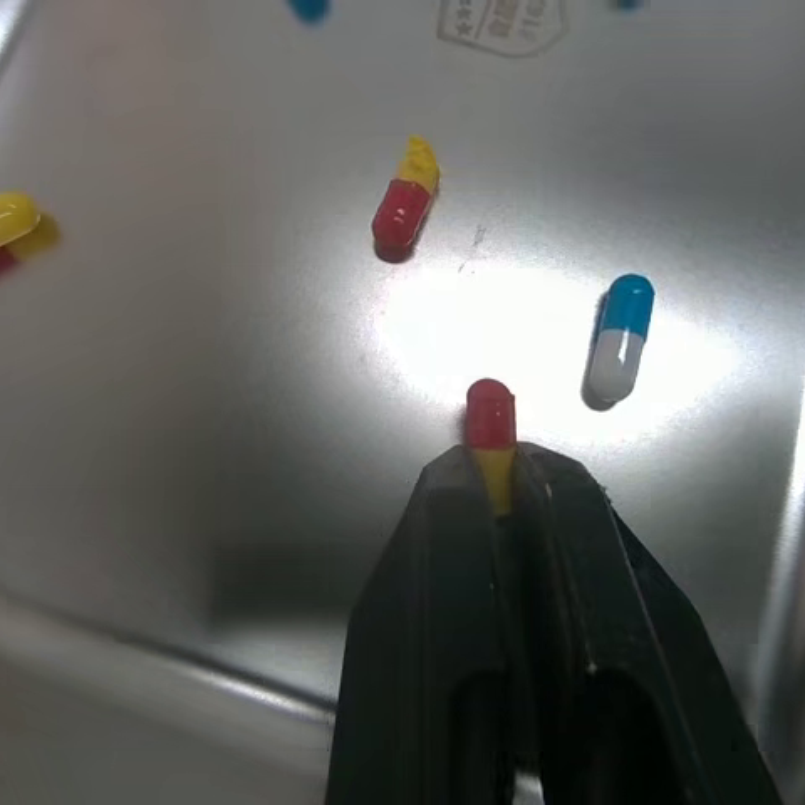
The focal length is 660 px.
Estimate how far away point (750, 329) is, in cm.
11.2
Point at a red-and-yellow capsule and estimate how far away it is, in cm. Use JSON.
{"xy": [5, 217], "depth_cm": 10.8}
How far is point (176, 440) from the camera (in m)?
0.11
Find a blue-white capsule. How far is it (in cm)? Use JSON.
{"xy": [628, 306], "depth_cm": 10.7}
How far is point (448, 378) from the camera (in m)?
0.11
